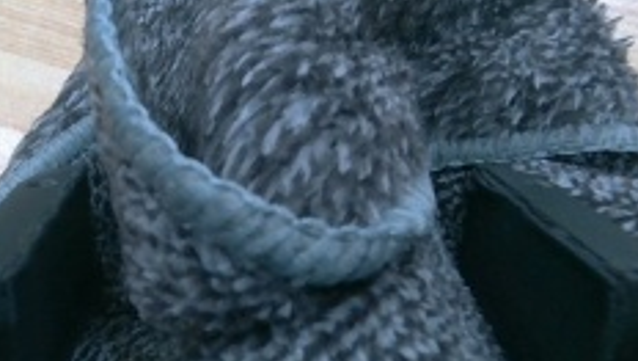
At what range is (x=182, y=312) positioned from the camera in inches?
2.53

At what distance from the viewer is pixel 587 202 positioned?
92 mm

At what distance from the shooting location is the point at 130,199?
67 mm

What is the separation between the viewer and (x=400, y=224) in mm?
66

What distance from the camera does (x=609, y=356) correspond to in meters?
0.070

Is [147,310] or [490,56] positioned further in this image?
[490,56]

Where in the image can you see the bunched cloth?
(361, 169)

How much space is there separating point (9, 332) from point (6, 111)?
0.084 metres

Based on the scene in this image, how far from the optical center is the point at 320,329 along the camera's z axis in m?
0.063

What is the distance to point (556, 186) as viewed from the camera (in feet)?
0.300

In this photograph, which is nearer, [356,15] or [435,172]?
[356,15]

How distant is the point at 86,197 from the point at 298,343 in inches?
1.63

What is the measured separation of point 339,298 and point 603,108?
5.9cm

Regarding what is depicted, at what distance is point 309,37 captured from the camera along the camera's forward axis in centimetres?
7.2

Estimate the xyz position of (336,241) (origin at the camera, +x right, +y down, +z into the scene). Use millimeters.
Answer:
(2, 6, 63)

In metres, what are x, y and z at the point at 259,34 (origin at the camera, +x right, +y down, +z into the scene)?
(-0.007, -0.018, 0.071)
